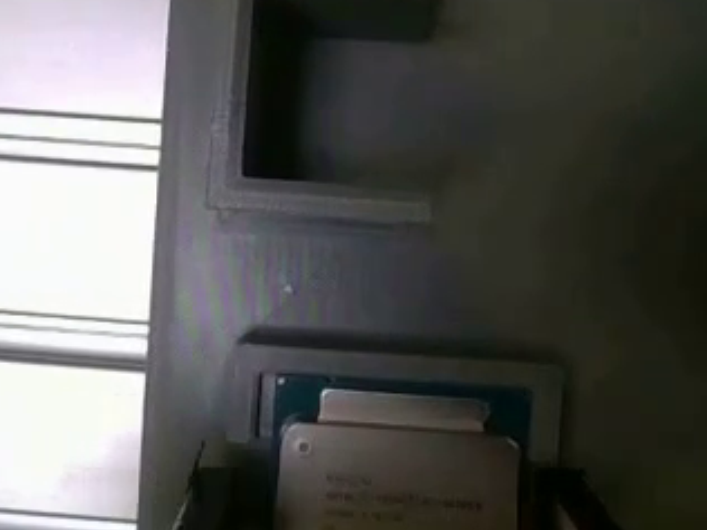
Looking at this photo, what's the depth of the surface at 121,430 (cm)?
Approx. 17.5 cm
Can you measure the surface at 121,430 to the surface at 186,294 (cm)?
Approx. 3.3 cm
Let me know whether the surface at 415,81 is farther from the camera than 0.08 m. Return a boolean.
True
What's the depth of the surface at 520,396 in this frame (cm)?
Approx. 15.7 cm
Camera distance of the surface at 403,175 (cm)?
Approx. 16.5 cm
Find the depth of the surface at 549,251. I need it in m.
Approx. 0.167 m
